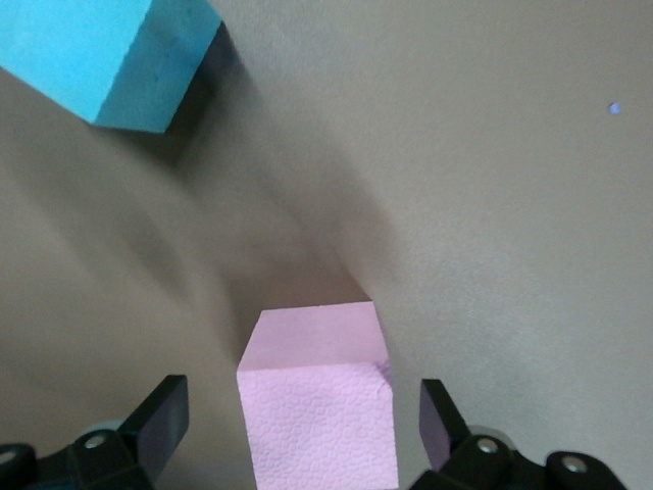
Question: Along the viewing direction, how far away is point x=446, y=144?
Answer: 7.4 in.

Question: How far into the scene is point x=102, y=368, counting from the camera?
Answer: 8.6 in.

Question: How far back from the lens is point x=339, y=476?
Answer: 6.3 in.

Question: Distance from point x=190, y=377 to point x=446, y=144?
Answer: 7.2 in.

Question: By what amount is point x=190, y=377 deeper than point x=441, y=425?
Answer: 3.9 in.

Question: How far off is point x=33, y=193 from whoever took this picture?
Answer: 7.8 in.

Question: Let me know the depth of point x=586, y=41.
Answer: 7.0 in.

